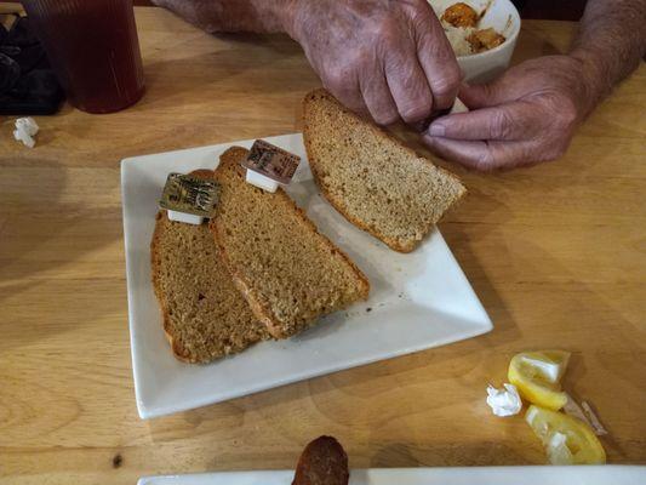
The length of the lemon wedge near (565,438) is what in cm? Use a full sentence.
The real-world length of the lemon wedge near (565,438) comes to approximately 6.1 cm.

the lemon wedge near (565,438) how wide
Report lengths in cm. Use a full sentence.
Side to side, the width of the lemon wedge near (565,438) is about 3.3 cm.

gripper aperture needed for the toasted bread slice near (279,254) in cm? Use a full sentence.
A gripper closing on the toasted bread slice near (279,254) needs an opening of about 7.3 cm.

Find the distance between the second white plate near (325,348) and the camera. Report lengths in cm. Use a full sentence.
In camera coordinates, the second white plate near (325,348) has a depth of 55.2 cm.

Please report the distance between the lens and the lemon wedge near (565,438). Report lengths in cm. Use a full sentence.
In this image, the depth of the lemon wedge near (565,438) is roughly 52.7 cm.

